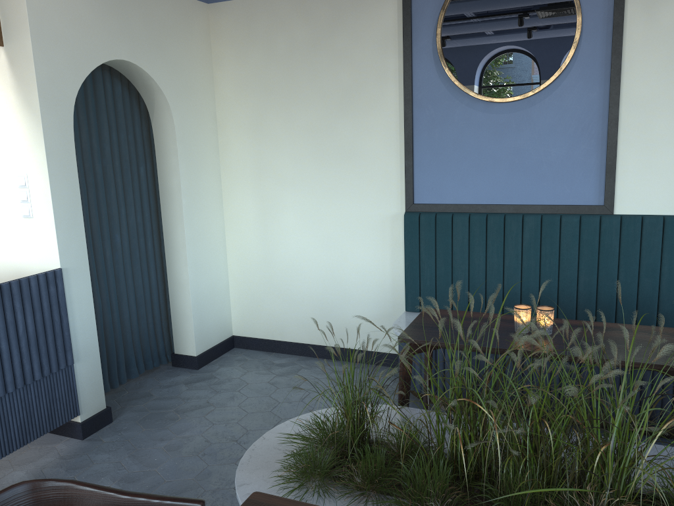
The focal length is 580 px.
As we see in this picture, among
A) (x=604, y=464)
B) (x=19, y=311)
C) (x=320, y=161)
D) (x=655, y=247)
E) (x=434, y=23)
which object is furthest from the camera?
(x=320, y=161)

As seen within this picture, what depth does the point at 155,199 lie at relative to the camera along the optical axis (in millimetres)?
4310

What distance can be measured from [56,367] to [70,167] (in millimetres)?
1108

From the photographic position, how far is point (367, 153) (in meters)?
4.07

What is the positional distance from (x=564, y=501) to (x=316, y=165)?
2.99 m

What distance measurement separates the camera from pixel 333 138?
4.15m

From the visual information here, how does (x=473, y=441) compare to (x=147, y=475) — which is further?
(x=147, y=475)

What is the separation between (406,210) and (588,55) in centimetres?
144

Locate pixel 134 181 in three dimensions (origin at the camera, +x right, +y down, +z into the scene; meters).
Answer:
(-1.43, -0.51, 4.13)

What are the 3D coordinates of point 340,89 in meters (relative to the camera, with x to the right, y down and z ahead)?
(0.03, -1.14, 4.06)

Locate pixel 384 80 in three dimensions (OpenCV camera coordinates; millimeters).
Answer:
(317, -1163, 3928)

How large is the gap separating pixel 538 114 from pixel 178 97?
2.41m

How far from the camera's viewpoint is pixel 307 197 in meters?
4.32

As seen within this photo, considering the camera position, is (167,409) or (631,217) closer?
(631,217)

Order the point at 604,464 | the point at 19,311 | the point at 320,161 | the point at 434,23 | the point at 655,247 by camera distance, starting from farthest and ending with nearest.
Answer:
the point at 320,161 → the point at 434,23 → the point at 655,247 → the point at 19,311 → the point at 604,464

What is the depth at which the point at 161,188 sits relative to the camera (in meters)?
4.21

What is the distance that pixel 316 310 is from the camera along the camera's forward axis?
4475 mm

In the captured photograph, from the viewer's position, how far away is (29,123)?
310cm

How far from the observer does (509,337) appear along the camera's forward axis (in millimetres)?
2630

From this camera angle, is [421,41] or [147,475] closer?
[147,475]

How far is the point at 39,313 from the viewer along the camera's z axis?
3076 mm

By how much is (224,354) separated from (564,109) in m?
3.06

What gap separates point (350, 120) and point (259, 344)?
6.32 feet
